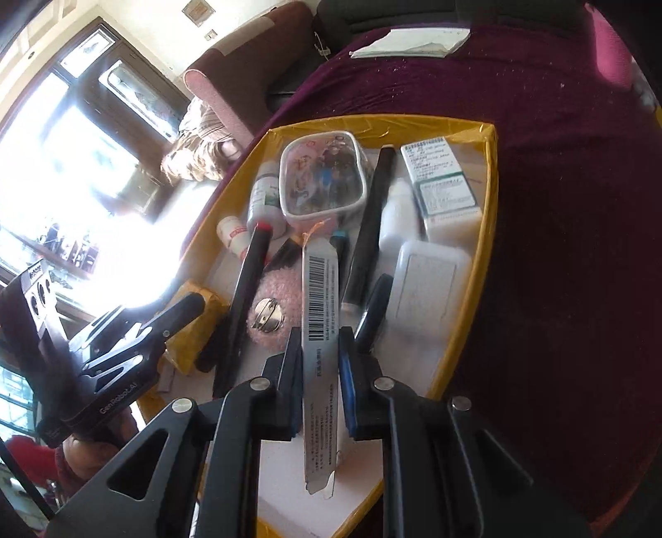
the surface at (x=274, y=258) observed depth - 18.9cm
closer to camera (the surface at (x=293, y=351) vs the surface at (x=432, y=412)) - The surface at (x=432, y=412)
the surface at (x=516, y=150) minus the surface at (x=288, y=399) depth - 6.9cm
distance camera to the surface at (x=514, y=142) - 14.6cm
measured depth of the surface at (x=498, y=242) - 13.1cm
